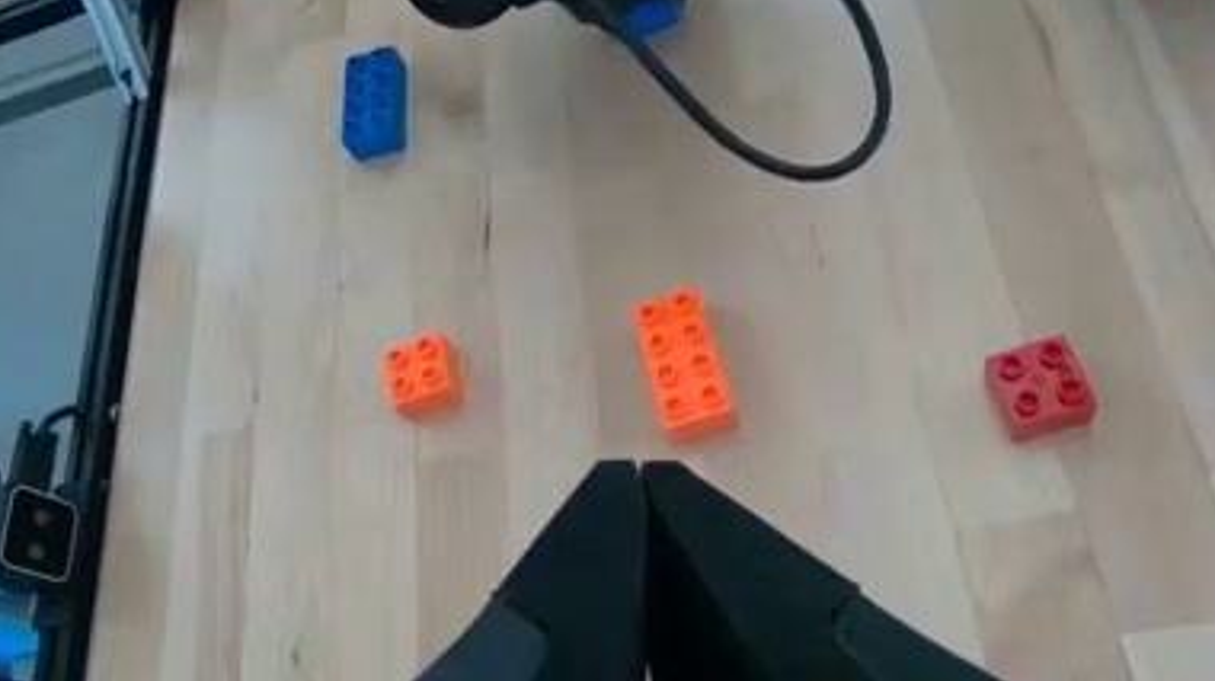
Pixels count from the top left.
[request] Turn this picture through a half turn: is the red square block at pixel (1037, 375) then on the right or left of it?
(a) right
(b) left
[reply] b
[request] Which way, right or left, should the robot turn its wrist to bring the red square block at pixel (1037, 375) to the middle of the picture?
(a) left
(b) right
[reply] b
